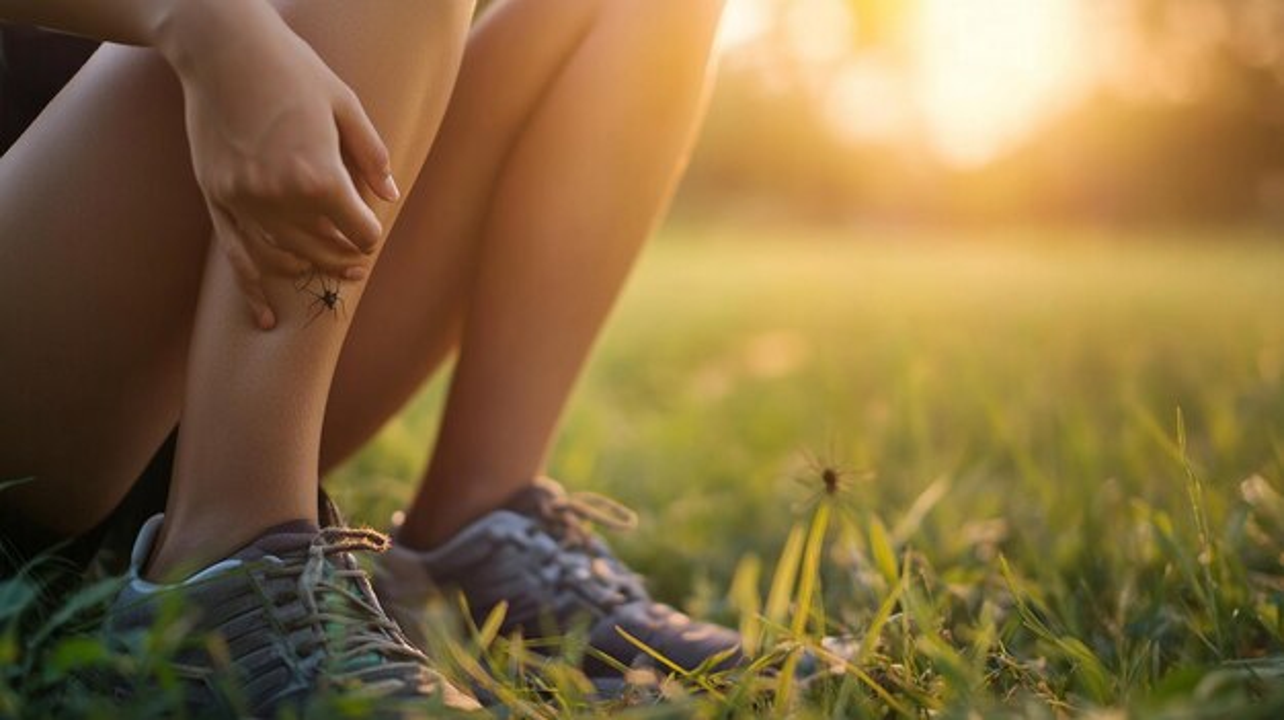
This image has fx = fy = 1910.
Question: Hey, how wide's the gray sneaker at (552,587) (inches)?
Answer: 3.5 in, roughly.

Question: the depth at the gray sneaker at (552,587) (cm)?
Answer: Looks like 111.5 cm.

